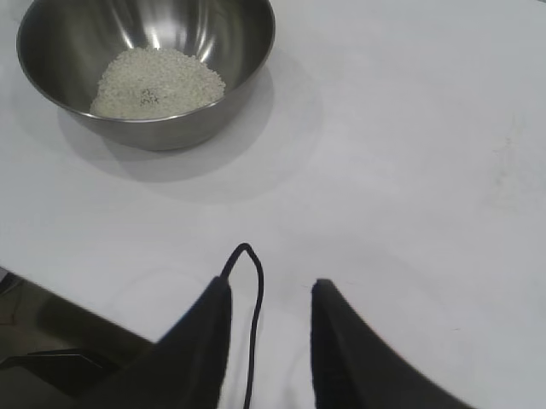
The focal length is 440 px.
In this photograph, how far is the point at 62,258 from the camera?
28.4 centimetres

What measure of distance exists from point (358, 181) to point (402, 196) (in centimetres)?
3.3

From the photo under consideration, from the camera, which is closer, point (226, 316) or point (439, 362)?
point (226, 316)

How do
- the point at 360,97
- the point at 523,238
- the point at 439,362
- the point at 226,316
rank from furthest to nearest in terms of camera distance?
the point at 360,97, the point at 523,238, the point at 439,362, the point at 226,316

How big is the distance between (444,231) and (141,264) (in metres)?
0.206

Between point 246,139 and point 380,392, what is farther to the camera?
point 246,139

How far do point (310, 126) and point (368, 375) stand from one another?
0.936 ft

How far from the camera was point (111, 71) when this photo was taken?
0.353 meters

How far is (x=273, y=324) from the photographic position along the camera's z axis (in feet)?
0.880

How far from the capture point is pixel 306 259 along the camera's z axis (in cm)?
29.1

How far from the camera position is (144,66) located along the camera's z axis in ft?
1.182

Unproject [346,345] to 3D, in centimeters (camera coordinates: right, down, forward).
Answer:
(1.4, 3.0, 8.6)

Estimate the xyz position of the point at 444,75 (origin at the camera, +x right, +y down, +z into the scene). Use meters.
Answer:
(0.147, -0.105, 0.384)

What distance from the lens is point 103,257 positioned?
286mm

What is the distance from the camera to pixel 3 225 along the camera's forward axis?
0.966ft

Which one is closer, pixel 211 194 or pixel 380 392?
pixel 380 392

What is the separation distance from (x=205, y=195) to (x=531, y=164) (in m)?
0.250

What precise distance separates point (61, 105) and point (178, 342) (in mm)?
223

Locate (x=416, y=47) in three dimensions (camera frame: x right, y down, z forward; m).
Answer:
(0.127, -0.135, 0.400)

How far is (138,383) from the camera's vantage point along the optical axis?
0.227 ft

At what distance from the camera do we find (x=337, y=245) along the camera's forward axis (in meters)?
0.297

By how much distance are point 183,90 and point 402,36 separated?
0.208 metres

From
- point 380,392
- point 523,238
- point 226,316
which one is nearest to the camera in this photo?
point 380,392
